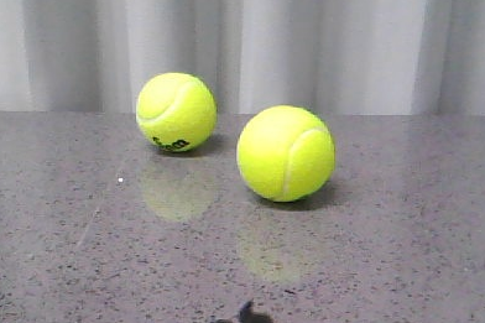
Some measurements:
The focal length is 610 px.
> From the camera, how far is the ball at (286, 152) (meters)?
Looks like 0.395 m.
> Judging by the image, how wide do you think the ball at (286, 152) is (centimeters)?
Somewhere near 6.6 cm.
